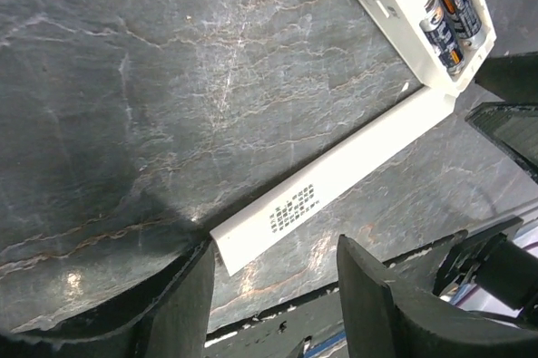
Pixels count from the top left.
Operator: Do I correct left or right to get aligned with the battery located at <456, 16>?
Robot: Right
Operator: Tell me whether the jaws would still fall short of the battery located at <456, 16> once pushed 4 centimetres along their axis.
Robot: Yes
